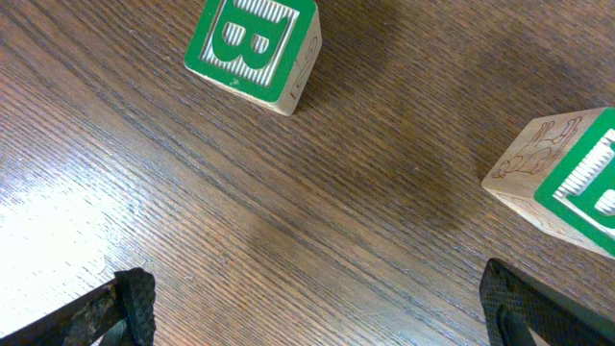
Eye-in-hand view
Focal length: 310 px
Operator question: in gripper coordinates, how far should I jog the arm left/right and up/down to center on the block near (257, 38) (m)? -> The gripper should go 0.013 meters to the left and 0.068 meters up.
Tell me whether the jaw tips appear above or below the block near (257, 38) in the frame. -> In the frame, the jaw tips are below the block near (257, 38).
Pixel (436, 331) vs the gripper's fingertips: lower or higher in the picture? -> Pixel (436, 331) is lower in the picture.
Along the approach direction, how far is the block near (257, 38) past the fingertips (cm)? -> 2.3 centimeters forward.
